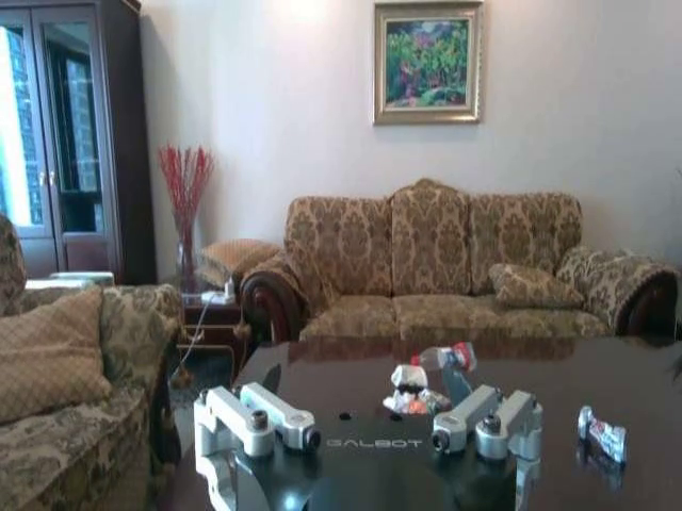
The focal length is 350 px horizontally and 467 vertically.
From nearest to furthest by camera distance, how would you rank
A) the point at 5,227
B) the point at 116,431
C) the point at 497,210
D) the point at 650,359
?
the point at 116,431
the point at 650,359
the point at 5,227
the point at 497,210

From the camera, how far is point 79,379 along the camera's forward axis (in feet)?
3.928

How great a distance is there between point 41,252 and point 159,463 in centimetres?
192.2

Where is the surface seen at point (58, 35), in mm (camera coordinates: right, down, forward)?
(-1988, -1148, 2393)

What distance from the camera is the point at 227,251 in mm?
2392

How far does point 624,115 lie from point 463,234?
4.910ft

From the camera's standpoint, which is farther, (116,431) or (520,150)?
(520,150)

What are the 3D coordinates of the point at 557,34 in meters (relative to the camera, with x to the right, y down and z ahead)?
(1.634, -1.276, 2.632)

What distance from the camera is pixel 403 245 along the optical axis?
2.484 m

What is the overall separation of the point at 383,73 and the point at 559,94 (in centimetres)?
137.9

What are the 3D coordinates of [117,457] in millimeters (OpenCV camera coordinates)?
(-743, 494, 1122)

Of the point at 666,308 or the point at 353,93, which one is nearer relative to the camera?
the point at 666,308

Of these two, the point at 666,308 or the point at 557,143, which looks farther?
the point at 557,143

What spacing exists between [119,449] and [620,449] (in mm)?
1422

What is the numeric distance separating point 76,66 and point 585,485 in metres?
3.263

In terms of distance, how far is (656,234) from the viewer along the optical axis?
2.690 m

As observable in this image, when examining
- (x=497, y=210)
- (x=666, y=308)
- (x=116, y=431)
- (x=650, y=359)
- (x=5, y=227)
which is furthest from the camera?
(x=497, y=210)

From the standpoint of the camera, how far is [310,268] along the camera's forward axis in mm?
2074

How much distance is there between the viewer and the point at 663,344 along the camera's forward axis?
1.392 meters

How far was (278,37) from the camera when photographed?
2.722 meters

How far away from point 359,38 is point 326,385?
2.244m

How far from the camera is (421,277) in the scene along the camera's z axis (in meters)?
2.442

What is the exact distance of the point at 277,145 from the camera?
2.792 m
